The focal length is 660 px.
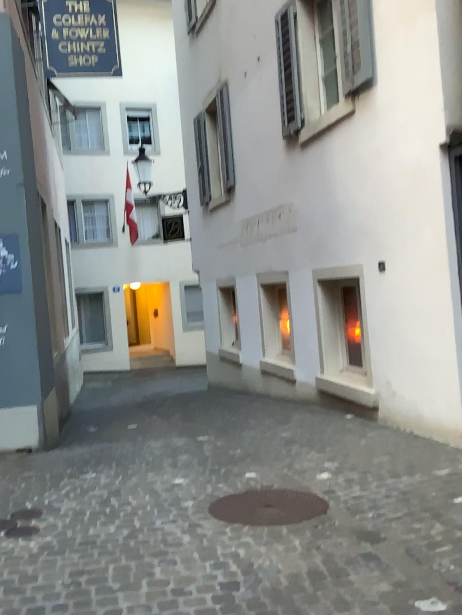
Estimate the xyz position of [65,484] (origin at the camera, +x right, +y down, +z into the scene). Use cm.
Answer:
(-109, 116, 446)

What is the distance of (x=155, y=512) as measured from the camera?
3793 mm

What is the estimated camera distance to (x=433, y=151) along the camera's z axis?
473 centimetres

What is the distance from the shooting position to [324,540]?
10.7 feet

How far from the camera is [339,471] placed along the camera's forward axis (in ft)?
14.7

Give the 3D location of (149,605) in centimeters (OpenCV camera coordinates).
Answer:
(-32, 117, 266)

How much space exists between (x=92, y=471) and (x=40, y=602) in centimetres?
207

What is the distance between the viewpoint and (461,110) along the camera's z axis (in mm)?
4405

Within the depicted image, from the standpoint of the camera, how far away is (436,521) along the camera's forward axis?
11.0 ft

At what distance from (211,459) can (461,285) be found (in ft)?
7.38

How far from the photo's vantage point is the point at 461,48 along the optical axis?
14.0 feet

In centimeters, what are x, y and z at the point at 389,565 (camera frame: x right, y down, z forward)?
(70, 113, 293)

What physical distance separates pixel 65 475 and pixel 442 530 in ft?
8.66

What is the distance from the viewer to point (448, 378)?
480 cm

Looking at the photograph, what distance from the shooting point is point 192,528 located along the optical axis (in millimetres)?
3512
